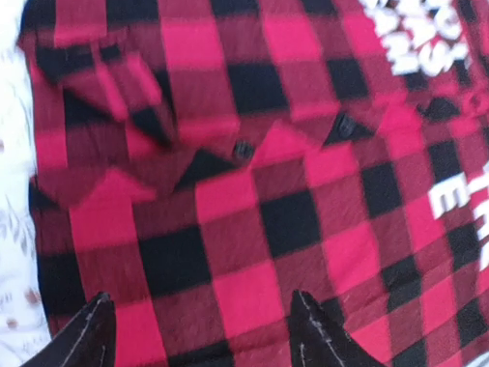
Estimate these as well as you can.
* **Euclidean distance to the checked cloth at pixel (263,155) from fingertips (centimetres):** 13.4
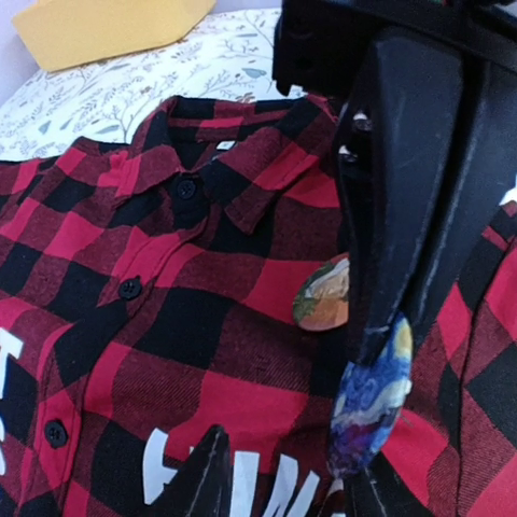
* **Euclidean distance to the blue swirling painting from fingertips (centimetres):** 3.8
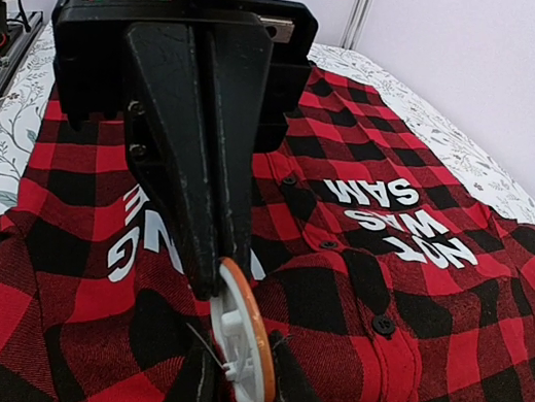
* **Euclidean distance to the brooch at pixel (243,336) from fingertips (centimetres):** 2.8
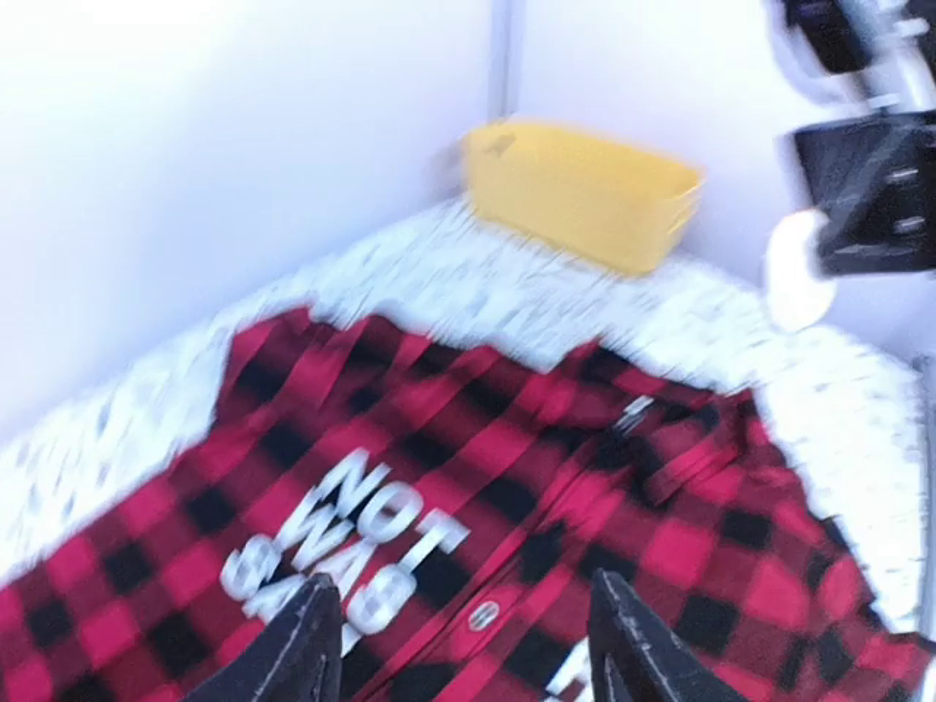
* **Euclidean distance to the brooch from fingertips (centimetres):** 33.2
